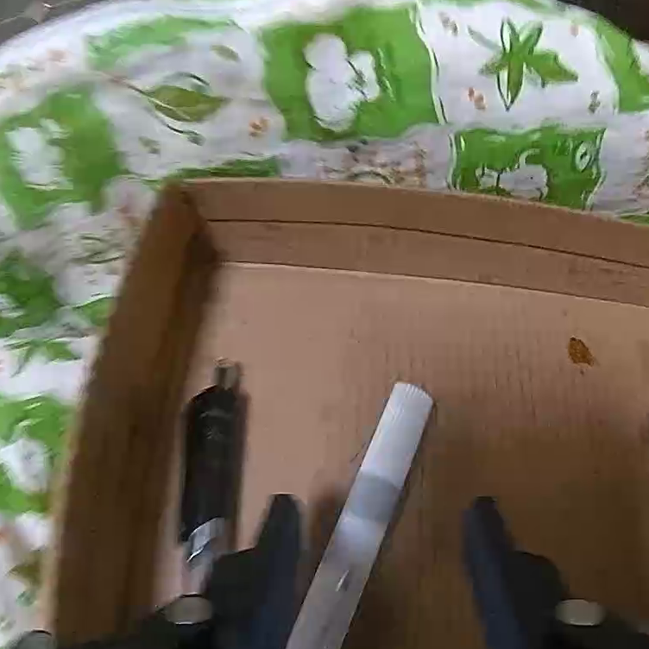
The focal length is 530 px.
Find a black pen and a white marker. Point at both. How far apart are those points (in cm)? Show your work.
Black pen: pixel (212, 467), depth ≈ 14.2 cm
White marker: pixel (338, 595), depth ≈ 13.1 cm
Offset in the image plane ≈ 4.9 cm
Depth offset = 14.2 - 13.1 = 1.1 cm
Total distance = √(offset in the image plane² + depth offset²) = √(4.9² + 1.1²) = 5.0 cm
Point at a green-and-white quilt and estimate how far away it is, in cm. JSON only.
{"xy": [355, 69], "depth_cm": 12.8}
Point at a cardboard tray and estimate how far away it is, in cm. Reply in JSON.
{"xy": [511, 242], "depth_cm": 17.1}
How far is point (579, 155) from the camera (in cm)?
14.2
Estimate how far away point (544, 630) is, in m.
0.073
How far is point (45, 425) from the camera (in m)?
0.133
